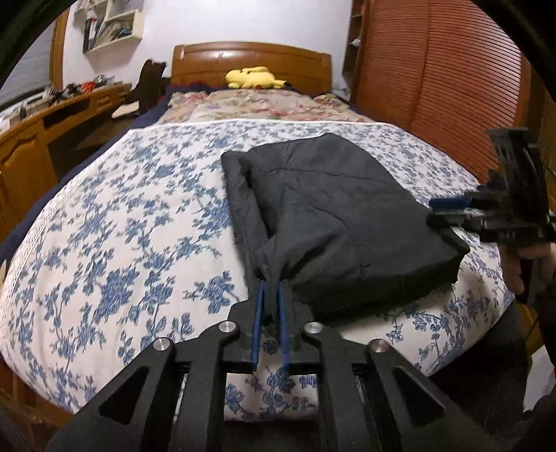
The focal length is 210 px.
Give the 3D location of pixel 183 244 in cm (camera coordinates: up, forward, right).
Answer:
(-1.1, 23.3, -10.2)

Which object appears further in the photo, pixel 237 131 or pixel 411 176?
pixel 237 131

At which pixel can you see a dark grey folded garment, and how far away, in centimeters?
[330,216], 18.0 centimeters

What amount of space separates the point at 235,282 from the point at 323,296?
0.286 ft

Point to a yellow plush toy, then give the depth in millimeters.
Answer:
(255,78), 1319 millimeters

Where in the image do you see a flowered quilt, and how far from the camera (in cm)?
(264, 104), 111.0 cm

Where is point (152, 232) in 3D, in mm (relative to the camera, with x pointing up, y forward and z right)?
(3, 242, -152)

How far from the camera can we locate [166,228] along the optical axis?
0.253 m

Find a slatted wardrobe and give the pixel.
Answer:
[434, 70]

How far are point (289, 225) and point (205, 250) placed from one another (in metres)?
0.111

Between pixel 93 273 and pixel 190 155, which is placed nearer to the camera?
pixel 93 273

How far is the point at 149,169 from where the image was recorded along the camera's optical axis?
38.5cm

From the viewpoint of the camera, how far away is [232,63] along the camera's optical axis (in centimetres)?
132.6

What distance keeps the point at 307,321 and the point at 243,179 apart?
22.3 centimetres

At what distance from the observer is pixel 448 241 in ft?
0.544

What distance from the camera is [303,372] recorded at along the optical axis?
6.6 centimetres

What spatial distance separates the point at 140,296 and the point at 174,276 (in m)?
0.039

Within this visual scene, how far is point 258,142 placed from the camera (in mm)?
537

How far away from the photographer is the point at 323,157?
30.0 centimetres

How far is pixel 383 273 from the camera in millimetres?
143

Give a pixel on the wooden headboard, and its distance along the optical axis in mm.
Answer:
(250, 57), 1328 mm

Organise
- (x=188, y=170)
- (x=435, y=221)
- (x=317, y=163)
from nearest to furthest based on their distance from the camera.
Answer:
(x=435, y=221) < (x=317, y=163) < (x=188, y=170)
